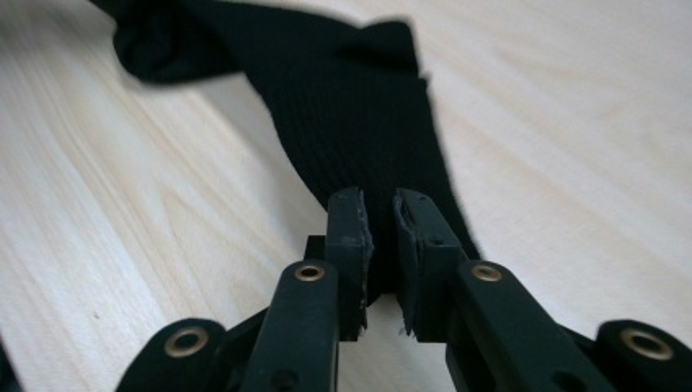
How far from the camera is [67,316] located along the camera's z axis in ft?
0.40

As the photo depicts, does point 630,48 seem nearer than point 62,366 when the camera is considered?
No

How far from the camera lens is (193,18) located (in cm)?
18.9

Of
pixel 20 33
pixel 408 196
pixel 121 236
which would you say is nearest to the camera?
pixel 408 196

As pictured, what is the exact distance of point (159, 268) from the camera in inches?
5.19

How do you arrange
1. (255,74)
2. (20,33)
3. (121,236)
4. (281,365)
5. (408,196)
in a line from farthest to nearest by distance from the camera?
1. (20,33)
2. (255,74)
3. (121,236)
4. (408,196)
5. (281,365)

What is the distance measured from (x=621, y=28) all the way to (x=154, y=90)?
0.923 ft

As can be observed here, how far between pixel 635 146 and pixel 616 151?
0.47 inches

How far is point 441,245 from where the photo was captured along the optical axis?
0.244 feet

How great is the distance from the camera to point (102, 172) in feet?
0.50

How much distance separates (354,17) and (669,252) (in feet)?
0.65

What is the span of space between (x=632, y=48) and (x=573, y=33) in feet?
0.11

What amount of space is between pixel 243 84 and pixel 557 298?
0.561ft

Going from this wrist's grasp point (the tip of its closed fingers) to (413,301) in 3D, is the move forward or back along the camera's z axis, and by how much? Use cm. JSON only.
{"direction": "back", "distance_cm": 3.4}

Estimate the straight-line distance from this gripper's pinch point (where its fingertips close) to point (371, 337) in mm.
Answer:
44

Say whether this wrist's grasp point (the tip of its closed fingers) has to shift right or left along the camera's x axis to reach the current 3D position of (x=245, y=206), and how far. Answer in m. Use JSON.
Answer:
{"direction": "left", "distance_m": 0.050}

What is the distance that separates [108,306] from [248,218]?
0.188 ft

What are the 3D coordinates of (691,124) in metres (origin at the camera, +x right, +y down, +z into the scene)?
(0.179, -0.037, 0.183)

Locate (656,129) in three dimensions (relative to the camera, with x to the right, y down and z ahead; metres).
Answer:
(0.159, -0.034, 0.180)

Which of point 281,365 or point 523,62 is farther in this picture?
point 523,62

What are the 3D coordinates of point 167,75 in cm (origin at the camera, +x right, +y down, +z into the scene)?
(-9.0, -6.1, 17.9)

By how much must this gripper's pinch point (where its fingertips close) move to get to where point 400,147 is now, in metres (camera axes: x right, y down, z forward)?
(0.016, -0.028, 0.044)

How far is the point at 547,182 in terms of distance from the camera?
16.0 cm

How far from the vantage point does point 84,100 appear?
0.568ft

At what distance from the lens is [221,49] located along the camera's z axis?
0.18 meters

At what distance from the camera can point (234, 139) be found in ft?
0.54

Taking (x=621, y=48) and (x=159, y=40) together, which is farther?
(x=621, y=48)
